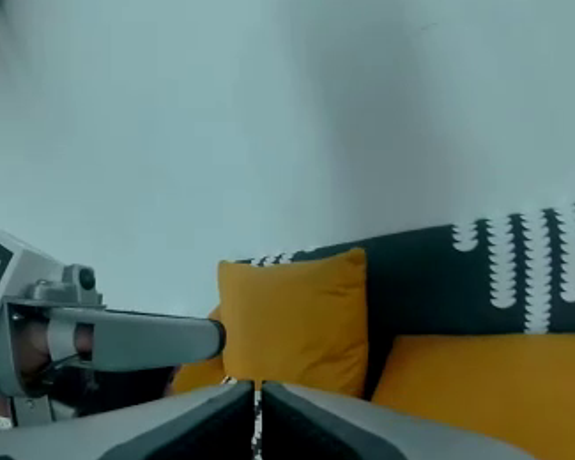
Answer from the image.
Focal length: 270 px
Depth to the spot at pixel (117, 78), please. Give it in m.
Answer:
Roughly 0.795 m.
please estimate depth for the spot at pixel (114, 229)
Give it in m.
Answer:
I'd estimate 1.243 m.
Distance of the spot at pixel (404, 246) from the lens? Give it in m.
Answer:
Estimated at 0.561 m.
